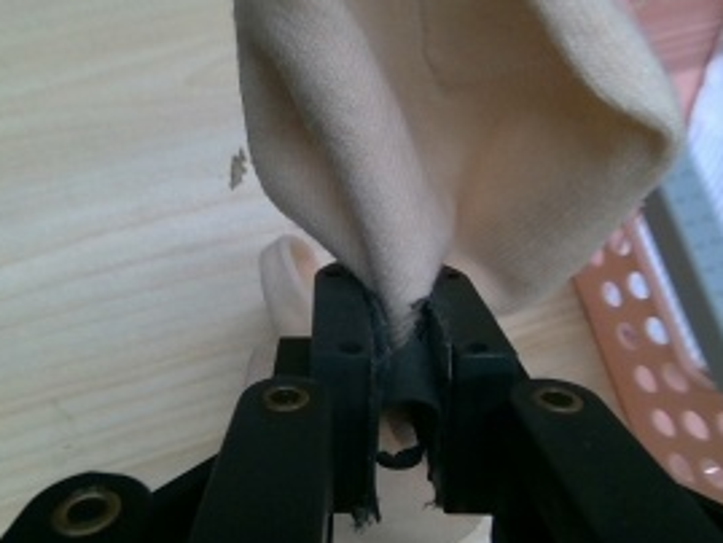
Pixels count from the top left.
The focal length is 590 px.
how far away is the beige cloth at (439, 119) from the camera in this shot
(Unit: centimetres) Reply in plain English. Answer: The distance between the lens and the beige cloth at (439, 119) is 10.0 cm.
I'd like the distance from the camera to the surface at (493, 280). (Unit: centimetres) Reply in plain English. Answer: The distance between the camera and the surface at (493, 280) comes out to 12.3 cm.
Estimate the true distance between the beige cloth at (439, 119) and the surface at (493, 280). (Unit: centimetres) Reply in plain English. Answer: The actual distance between the beige cloth at (439, 119) and the surface at (493, 280) is close to 3.9 cm.
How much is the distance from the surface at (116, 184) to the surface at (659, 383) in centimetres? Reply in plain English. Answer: The direct distance between the surface at (116, 184) and the surface at (659, 383) works out to 19.9 cm.
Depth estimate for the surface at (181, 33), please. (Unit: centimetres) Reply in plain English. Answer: From the viewpoint of this photo, the surface at (181, 33) is 22.7 cm away.
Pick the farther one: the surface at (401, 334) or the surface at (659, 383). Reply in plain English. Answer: Of the surface at (401, 334) and the surface at (659, 383), the one farther from the camera is the surface at (659, 383).
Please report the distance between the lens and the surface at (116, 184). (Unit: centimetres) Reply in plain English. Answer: The photo places the surface at (116, 184) at a depth of 21.0 cm.
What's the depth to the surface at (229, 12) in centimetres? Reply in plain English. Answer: The camera is separated from the surface at (229, 12) by 23.2 cm.
